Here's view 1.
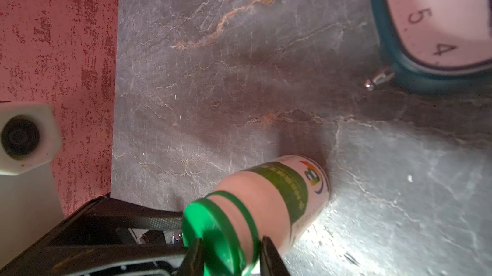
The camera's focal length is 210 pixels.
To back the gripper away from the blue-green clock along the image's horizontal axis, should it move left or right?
left

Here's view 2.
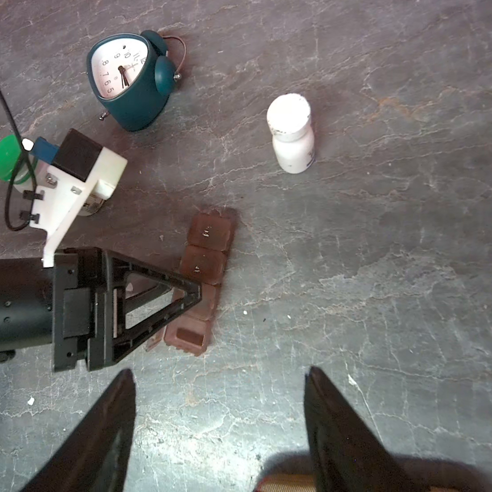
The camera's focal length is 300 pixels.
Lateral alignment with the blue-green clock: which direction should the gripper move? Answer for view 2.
left

